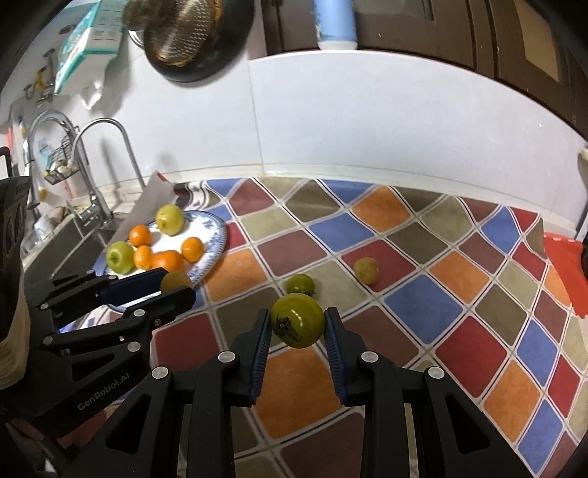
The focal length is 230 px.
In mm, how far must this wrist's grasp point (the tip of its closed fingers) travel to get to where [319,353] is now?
72

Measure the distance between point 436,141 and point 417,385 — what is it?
0.33m

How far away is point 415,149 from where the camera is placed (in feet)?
0.91

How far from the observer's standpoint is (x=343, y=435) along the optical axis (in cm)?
12.4

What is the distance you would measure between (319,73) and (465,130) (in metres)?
0.23

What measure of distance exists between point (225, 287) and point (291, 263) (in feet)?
0.27

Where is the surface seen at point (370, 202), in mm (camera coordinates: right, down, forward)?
(109, -75, 317)

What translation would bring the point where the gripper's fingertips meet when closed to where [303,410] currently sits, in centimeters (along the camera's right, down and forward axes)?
(0.4, 8.3, 1.4)

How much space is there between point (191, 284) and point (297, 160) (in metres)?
0.27

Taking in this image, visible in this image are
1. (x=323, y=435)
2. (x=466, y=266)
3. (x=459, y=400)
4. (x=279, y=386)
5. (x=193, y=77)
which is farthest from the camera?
(x=193, y=77)

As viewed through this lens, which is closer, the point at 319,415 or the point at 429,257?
the point at 319,415

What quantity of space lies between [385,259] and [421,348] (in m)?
0.12

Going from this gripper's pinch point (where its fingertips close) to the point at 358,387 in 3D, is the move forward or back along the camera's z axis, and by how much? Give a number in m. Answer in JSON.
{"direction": "back", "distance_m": 0.064}

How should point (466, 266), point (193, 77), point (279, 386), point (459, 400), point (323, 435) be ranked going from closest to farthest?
point (459, 400) < point (323, 435) < point (279, 386) < point (466, 266) < point (193, 77)

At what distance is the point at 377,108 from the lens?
256mm

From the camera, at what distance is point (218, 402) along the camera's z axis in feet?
0.18

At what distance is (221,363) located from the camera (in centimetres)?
7.2

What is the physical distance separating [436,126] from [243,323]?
0.36 meters

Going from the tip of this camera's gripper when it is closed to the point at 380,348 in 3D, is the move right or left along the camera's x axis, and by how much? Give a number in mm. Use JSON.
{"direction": "right", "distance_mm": 71}

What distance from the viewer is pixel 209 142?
358mm

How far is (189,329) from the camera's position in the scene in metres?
0.20

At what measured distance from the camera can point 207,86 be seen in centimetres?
28.4

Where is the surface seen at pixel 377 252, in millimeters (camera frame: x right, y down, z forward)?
(99, -1, 266)

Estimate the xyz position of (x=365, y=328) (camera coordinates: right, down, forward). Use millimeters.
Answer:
(62, 68, 193)

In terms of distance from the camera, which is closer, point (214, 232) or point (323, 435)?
point (323, 435)

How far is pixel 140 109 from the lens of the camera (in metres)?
0.33
